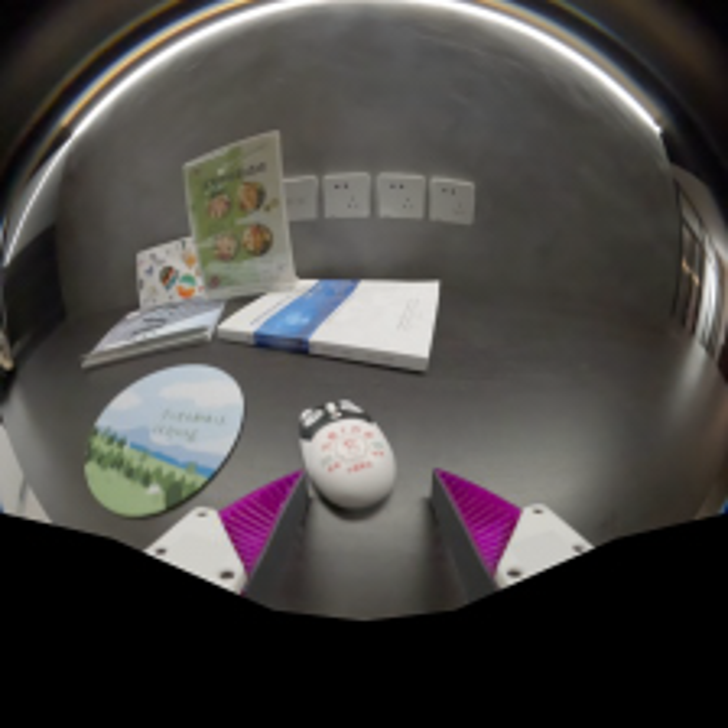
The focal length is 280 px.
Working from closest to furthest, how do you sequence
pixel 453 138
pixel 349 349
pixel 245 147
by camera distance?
pixel 349 349 < pixel 245 147 < pixel 453 138

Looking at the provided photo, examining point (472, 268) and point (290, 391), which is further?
point (472, 268)

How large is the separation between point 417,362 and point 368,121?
18.54 inches

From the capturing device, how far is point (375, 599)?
12.2cm

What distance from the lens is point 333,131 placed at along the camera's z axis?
40.7 cm

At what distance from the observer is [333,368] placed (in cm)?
33.2

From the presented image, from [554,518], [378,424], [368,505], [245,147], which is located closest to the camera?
[554,518]

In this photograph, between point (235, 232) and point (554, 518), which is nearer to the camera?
point (554, 518)

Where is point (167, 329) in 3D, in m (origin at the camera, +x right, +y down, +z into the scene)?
(-0.342, -0.058, 0.404)

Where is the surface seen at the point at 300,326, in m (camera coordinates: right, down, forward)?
(-0.085, -0.048, 0.370)

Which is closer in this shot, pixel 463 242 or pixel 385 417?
pixel 385 417

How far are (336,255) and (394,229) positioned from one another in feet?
0.42

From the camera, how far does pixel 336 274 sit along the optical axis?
1.873 ft

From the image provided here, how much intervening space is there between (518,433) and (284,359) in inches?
11.09

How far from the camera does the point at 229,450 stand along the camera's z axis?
0.714 ft

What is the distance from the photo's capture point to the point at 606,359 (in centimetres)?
34.5

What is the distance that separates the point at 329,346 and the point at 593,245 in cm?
67.7

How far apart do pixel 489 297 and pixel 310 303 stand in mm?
373

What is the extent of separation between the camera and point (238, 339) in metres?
0.38

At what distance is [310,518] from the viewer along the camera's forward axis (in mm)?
173

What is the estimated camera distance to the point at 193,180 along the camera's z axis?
15.24 inches

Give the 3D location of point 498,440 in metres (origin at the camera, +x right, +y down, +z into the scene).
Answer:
(0.121, 0.069, 0.229)

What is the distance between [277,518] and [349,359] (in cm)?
25.3
